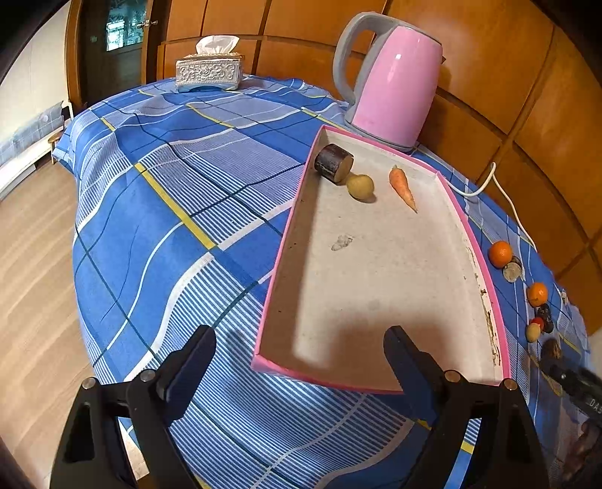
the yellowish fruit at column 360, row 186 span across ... 28 millimetres
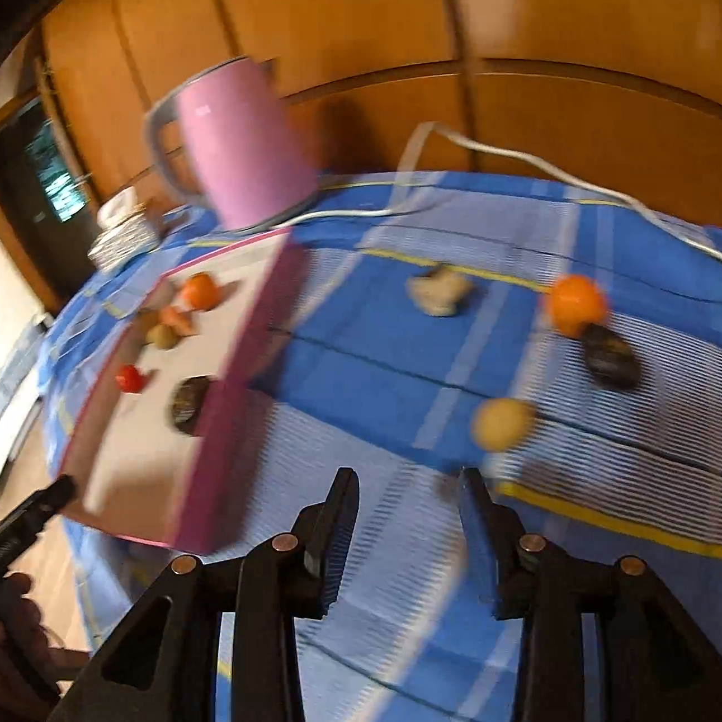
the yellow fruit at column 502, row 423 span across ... 31 millimetres
